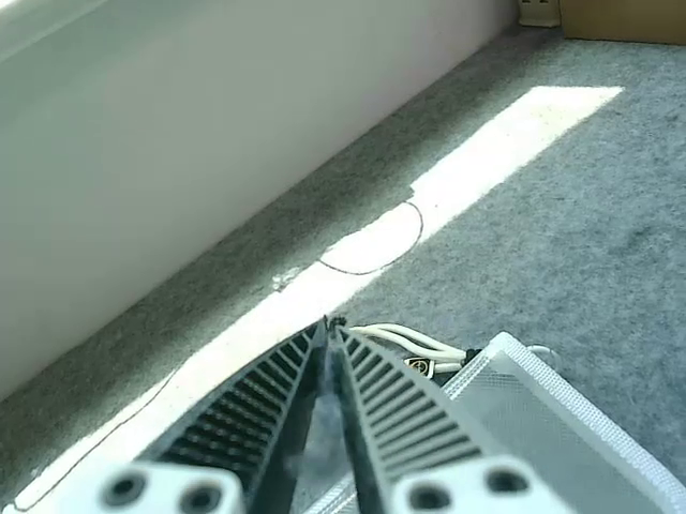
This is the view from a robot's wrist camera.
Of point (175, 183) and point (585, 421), point (585, 421) is lower.
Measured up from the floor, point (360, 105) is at 31 mm.
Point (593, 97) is 0 mm above the floor.
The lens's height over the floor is 270 mm.
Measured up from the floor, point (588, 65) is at 0 mm.
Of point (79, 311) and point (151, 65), point (151, 65) is higher.
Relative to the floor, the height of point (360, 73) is 62 mm.
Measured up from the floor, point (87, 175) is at 130 mm.
